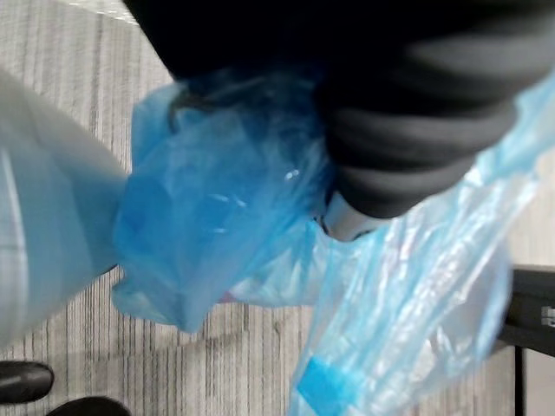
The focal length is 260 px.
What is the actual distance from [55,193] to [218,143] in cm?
11.5

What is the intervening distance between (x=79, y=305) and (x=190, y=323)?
0.48m

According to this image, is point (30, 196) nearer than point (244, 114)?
No

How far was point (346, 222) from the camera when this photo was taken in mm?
92

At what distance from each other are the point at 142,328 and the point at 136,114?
533 mm

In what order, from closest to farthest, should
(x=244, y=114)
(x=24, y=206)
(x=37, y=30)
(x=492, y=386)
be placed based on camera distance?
1. (x=244, y=114)
2. (x=24, y=206)
3. (x=37, y=30)
4. (x=492, y=386)

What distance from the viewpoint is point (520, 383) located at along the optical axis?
1195 mm

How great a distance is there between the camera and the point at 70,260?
0.14 meters

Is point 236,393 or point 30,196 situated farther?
point 236,393

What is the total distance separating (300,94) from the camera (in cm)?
6.5

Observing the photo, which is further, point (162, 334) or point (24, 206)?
point (162, 334)

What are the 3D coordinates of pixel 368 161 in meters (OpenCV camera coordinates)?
(0.020, -0.013, 0.062)

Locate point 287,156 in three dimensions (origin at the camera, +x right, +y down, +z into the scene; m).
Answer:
(0.001, -0.017, 0.075)

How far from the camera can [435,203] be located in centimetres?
14.6

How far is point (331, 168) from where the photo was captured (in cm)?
7.6

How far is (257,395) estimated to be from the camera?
0.61m

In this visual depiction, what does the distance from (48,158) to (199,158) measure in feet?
0.37

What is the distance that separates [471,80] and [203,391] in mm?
675

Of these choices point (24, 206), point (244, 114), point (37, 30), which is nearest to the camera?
point (244, 114)

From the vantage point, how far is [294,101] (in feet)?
0.22

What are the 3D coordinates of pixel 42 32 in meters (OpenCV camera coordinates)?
(-0.413, -0.312, 0.441)

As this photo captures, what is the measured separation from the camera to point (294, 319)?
663 millimetres

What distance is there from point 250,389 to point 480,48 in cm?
71.0
